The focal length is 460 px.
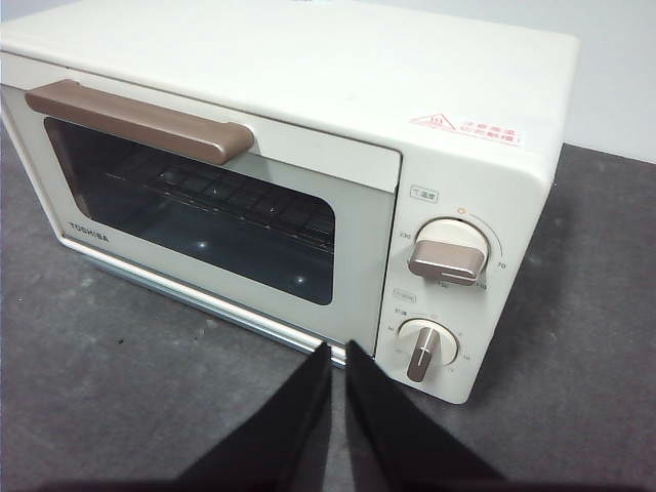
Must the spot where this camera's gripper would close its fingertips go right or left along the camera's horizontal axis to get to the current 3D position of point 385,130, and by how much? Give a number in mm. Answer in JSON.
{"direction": "right", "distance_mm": 22}

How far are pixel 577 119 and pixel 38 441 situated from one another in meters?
0.68

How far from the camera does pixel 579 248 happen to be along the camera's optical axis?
1.551ft

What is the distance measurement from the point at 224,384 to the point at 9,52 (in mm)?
260

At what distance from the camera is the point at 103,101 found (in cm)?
25.3

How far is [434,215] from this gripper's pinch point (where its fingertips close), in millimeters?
118

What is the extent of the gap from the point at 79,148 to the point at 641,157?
656mm

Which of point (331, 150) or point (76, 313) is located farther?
point (76, 313)

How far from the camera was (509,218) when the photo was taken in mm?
206

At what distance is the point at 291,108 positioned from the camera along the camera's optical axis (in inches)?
8.96

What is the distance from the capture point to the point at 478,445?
1.022 ft

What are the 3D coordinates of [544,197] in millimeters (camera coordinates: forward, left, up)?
(194, -87, 20)

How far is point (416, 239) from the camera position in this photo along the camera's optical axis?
0.772 ft

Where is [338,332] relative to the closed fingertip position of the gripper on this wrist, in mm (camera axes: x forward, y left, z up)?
(193, -1, -31)

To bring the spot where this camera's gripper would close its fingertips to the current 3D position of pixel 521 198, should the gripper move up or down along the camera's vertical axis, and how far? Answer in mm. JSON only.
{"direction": "up", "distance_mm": 49}

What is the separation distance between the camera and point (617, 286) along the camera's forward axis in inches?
17.07

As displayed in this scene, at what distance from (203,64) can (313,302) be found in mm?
162

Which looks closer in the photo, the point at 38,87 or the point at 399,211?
the point at 399,211

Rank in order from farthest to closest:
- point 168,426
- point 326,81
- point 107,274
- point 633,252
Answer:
point 633,252 → point 107,274 → point 168,426 → point 326,81

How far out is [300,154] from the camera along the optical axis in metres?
0.24

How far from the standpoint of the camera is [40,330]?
369 millimetres

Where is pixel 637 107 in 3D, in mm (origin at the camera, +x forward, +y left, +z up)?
(583, -378, 173)

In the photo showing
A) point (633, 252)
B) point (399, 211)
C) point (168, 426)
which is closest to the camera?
point (399, 211)

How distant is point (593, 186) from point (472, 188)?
1.445 ft

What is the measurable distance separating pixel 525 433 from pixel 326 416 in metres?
0.27

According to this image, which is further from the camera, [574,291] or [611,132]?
[611,132]

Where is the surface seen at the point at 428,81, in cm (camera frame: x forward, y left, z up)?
(25.9, -5.2, 9.1)
